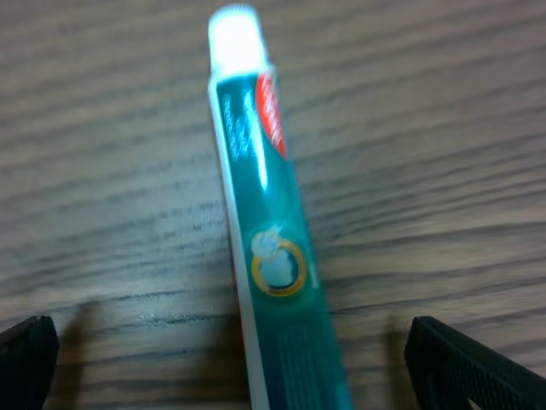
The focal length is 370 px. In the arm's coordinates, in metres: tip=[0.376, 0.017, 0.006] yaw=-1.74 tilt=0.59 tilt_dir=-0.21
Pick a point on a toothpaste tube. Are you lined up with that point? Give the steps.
Toothpaste tube: at (296, 376)
Spot straight below the gripper: (224, 326)
Error right in the image ~ 0.019 m
Error up in the image ~ -0.010 m
Image right, in the arm's axes = (cos(yaw), sin(yaw)) = (cos(-1.74), sin(-1.74)) = (-0.168, -0.986)
Image up, in the arm's axes = (-sin(yaw), cos(yaw)) = (0.986, -0.168)
Move = error right * image right + error up * image up = 0.019 * (-0.168, -0.986) + (-0.010) * (0.986, -0.168) = (-0.013, -0.017) m
New position = tip + move = (0.376, 0.017) + (-0.013, -0.017) = (0.363, 0.000) m
Distance to move = sqrt((-0.013)**2 + (-0.017)**2) = 0.021 m
Lined up (within 0.02 m)? 0.021 >= 0.02, so no
